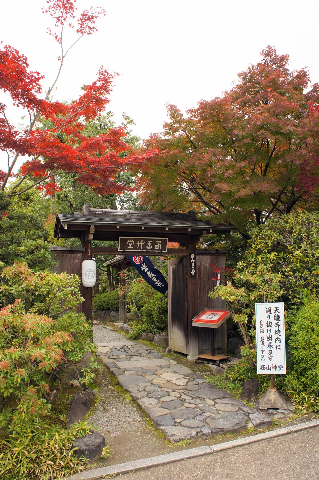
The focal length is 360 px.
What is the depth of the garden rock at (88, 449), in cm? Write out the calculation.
Edges: (72, 445), (105, 445)
Physical size ≈ 30.3 cm
Size in pixels = 105 - 72 = 33 px
Depth = focal length · physical size / size in pixels = 360 · 30.3 / 33 = 330.5 cm
